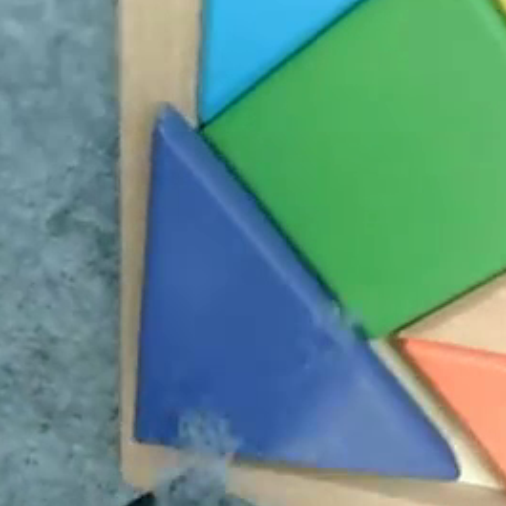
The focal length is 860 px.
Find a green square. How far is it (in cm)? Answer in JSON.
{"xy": [409, 147], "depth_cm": 10.0}
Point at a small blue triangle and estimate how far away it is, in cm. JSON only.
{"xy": [249, 348], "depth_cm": 11.6}
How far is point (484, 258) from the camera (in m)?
0.105
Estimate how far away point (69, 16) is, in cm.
11.1
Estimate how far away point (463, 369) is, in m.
0.114
